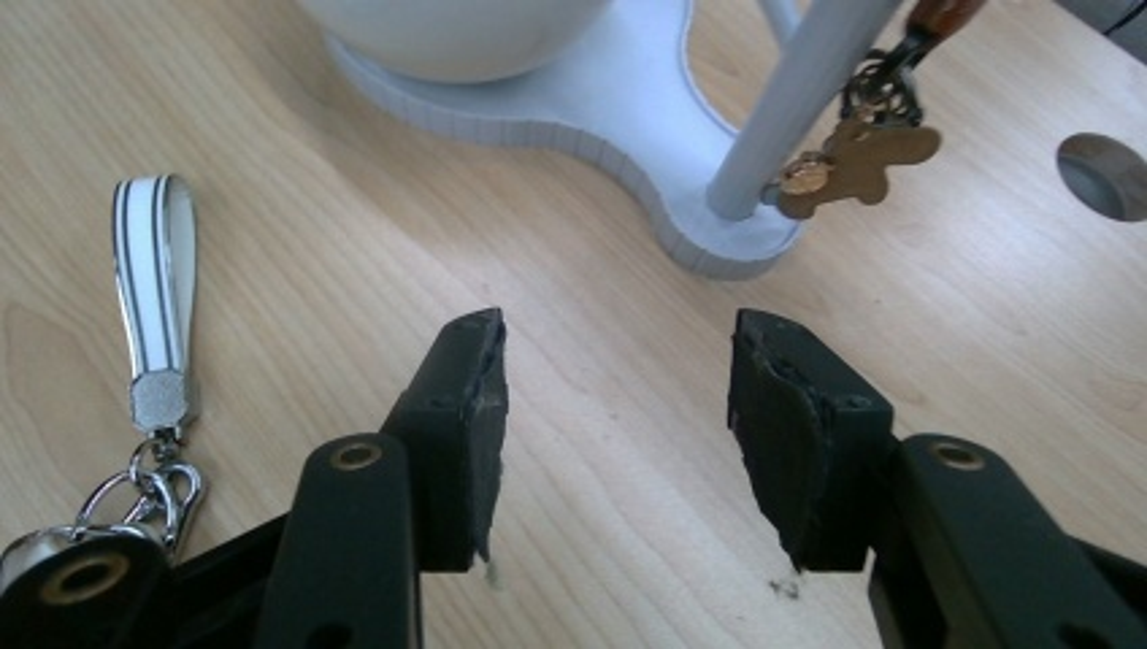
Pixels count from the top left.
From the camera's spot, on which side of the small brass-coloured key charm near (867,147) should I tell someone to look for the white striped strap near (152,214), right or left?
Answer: Left
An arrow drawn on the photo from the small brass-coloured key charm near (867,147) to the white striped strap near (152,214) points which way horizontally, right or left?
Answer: Left
